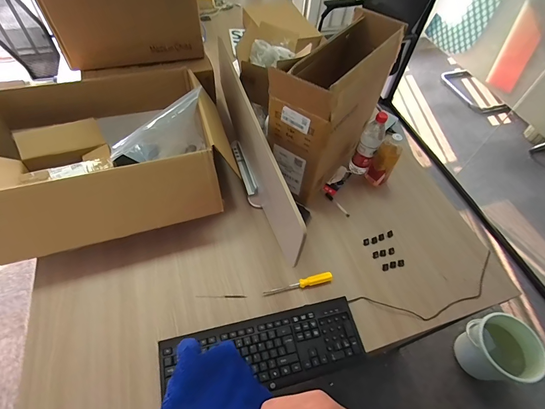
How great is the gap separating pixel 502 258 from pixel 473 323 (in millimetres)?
639

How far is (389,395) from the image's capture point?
1.369 metres

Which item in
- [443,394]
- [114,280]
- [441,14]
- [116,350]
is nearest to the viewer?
[116,350]

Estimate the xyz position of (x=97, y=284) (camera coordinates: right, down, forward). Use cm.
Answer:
(-42.2, 19.2, 73.1)

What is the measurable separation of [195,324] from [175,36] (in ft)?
2.696

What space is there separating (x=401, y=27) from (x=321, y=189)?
18.96 inches

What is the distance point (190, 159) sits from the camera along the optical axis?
728 millimetres

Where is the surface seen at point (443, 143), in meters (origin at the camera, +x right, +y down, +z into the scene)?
(1.356, -0.481, 2.407)

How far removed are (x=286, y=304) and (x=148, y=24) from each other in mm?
867

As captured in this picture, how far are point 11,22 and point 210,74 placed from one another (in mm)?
1950

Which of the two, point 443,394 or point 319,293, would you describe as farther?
point 443,394

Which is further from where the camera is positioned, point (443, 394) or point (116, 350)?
point (443, 394)

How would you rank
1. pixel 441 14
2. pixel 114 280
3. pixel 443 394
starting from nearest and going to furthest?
1. pixel 114 280
2. pixel 443 394
3. pixel 441 14

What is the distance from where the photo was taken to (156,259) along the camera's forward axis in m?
0.779

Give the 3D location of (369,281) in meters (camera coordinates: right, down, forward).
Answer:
(0.263, 0.208, 0.820)

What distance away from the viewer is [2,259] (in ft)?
2.159

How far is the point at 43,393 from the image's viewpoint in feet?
1.991

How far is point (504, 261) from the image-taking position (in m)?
1.771

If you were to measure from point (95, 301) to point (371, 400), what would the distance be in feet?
4.102

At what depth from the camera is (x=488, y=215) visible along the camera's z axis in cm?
198.3

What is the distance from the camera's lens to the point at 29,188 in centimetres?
66.3

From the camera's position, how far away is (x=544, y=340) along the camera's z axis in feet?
4.882

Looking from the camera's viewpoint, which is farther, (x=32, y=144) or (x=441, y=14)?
(x=441, y=14)
